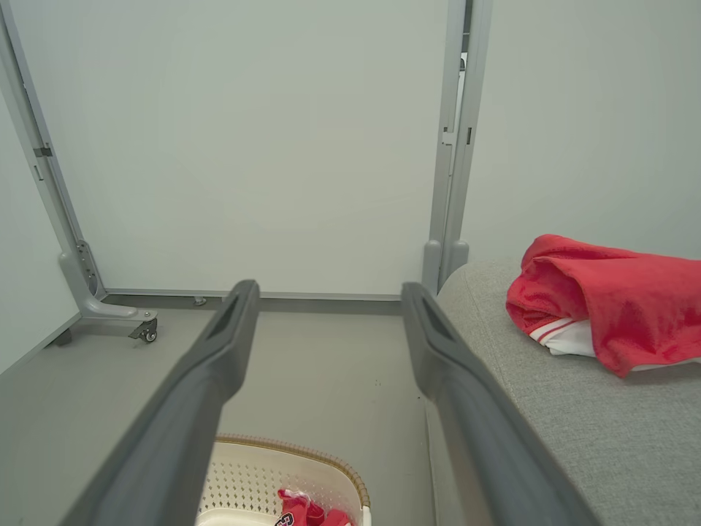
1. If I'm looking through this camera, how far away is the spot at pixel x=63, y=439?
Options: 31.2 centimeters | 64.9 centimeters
64.9 centimeters
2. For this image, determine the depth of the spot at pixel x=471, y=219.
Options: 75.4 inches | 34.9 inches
34.9 inches
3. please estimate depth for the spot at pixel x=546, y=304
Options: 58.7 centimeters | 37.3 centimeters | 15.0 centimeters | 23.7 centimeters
37.3 centimeters
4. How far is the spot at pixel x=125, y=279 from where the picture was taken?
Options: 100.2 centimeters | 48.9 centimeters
100.2 centimeters
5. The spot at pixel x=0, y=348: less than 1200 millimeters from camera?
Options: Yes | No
Yes
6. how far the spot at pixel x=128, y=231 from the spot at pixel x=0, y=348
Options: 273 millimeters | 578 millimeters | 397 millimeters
397 millimeters
